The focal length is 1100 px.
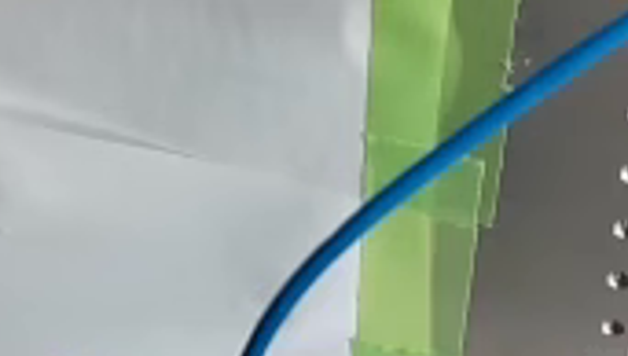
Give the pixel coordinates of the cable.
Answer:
(482, 126)

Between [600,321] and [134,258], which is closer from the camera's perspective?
[600,321]

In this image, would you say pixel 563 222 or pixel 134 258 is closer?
pixel 563 222

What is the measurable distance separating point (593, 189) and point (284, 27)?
0.343 feet

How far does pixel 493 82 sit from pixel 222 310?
6.32 inches

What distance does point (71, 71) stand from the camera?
1.335 ft

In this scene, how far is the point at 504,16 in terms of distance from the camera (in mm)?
313

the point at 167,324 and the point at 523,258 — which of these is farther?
the point at 167,324

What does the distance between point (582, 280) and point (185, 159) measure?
0.144 m

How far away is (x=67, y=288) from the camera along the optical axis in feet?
1.568

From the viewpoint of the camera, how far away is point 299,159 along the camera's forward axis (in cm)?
37.3

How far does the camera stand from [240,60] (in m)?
0.362

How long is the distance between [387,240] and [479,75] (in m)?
0.073

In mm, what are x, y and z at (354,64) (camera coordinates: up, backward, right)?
(34, -341, 12)

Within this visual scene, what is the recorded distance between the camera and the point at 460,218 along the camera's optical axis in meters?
0.358

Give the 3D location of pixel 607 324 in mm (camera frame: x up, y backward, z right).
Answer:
(-48, -363, 95)

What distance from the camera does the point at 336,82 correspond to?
0.348 meters

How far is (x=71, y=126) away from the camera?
0.423 meters
